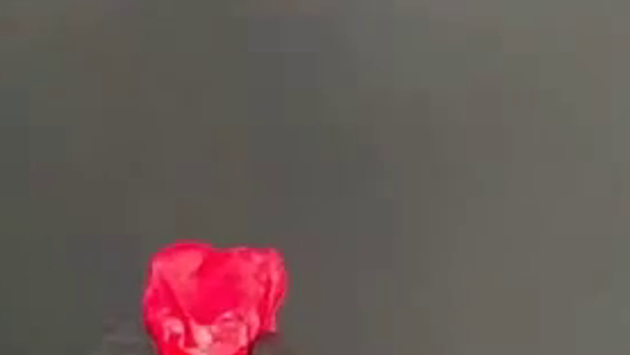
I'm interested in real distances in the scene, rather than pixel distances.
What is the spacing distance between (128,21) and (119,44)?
14 millimetres

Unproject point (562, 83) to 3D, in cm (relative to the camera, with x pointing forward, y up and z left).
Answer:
(29.9, 3.4, -9.0)

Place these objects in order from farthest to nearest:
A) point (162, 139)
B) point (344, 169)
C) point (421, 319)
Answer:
point (162, 139), point (344, 169), point (421, 319)

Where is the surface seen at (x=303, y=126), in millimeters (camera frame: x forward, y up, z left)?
(319, 21, 6)

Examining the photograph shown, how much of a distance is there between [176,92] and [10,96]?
9.9 cm

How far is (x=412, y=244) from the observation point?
0.28m

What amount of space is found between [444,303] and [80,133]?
0.19 metres

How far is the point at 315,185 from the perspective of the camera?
30.4 centimetres

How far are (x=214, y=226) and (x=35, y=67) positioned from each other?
0.15m

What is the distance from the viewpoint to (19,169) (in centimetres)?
34.9

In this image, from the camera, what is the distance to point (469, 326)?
0.865 ft

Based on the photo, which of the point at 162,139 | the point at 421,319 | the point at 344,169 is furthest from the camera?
the point at 162,139

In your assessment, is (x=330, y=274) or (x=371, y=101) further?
(x=371, y=101)

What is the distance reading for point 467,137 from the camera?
29.8cm

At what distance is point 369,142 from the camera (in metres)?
0.31

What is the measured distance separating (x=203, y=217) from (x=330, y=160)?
0.06 meters

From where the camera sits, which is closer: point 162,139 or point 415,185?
point 415,185

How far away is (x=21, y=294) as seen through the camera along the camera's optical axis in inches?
12.38

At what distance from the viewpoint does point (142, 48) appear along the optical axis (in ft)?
1.19

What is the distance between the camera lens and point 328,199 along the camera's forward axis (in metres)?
0.30

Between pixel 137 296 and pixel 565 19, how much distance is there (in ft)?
0.66

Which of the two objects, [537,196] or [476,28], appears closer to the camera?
[537,196]

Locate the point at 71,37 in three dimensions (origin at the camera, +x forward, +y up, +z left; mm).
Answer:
(381, 75, 129)
